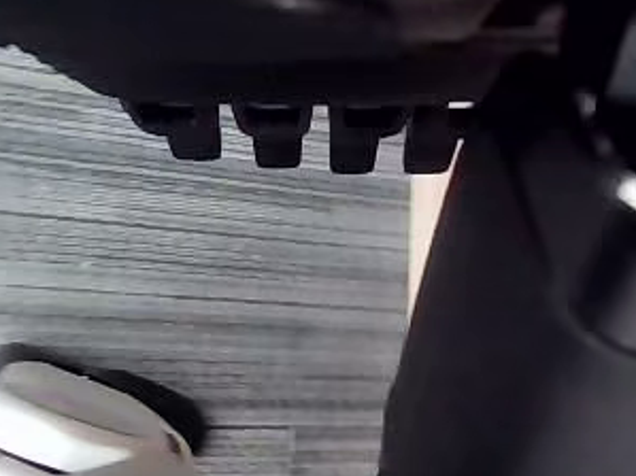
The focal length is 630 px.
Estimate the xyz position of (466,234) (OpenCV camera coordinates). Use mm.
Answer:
(14, 0, 61)

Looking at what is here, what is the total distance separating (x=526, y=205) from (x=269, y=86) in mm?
33

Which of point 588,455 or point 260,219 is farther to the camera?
point 260,219

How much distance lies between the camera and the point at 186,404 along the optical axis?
56.8 centimetres

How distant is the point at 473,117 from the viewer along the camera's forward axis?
0.065 metres

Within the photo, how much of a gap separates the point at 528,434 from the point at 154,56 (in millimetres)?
49

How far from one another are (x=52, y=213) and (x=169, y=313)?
13.4cm

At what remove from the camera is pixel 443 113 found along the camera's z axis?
99mm

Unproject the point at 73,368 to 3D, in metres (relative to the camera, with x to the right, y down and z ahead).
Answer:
(-0.211, 0.113, 0.548)

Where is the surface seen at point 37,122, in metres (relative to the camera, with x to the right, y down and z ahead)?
(-0.249, -0.102, 0.571)

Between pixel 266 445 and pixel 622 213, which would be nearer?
pixel 622 213

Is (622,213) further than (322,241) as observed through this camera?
No

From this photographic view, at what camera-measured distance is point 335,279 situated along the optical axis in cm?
62.3

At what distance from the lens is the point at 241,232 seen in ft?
1.986

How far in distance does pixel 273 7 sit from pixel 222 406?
560 millimetres

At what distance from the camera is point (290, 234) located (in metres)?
0.618

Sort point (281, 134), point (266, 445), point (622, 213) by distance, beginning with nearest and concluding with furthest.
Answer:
point (622, 213)
point (281, 134)
point (266, 445)

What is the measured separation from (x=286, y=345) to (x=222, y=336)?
0.200ft

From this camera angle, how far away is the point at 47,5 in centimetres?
5.2

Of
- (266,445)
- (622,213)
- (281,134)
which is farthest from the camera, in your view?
(266,445)

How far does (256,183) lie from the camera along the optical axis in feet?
2.020

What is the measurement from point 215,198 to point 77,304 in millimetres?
156

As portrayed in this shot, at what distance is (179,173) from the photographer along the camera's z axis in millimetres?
598
